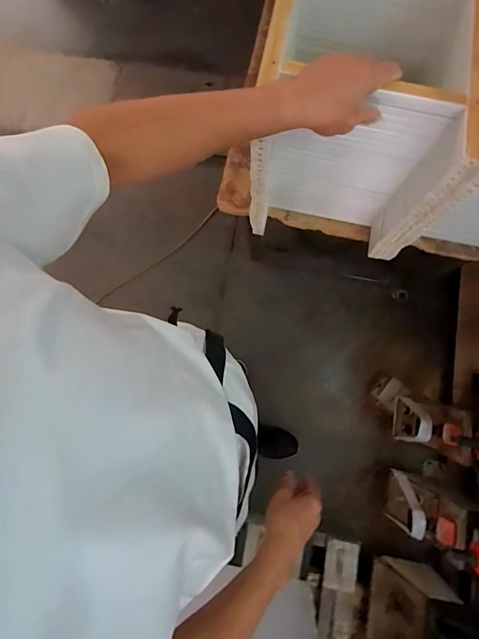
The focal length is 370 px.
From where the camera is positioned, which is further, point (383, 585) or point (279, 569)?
point (383, 585)

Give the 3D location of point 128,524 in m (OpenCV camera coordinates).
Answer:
(-0.062, 0.113, 0.234)

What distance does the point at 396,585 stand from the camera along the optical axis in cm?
118.6

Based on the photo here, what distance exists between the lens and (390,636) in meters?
1.17

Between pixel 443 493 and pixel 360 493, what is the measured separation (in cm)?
42.7

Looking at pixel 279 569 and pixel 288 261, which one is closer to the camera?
pixel 279 569

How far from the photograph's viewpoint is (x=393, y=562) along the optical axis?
1248 millimetres

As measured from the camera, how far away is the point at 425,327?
148.6 centimetres

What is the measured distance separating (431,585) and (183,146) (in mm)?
1349

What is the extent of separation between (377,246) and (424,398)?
3.009 ft

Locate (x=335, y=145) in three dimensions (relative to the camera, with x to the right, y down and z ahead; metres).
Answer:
(0.150, -0.273, 0.543)

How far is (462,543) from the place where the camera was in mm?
912

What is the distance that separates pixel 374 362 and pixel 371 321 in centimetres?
16.3

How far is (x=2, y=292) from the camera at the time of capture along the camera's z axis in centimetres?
22.2

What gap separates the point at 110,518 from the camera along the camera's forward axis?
0.22 metres

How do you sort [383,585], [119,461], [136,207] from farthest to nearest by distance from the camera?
[136,207]
[383,585]
[119,461]

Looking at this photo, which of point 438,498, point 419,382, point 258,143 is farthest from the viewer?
point 419,382

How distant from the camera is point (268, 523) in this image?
55.2 cm

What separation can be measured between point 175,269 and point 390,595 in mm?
1300

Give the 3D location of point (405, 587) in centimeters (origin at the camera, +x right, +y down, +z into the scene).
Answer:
(48.5, 75.9, 116.0)

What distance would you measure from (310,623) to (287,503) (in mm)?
685

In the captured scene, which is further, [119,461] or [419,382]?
[419,382]

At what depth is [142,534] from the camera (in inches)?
9.66
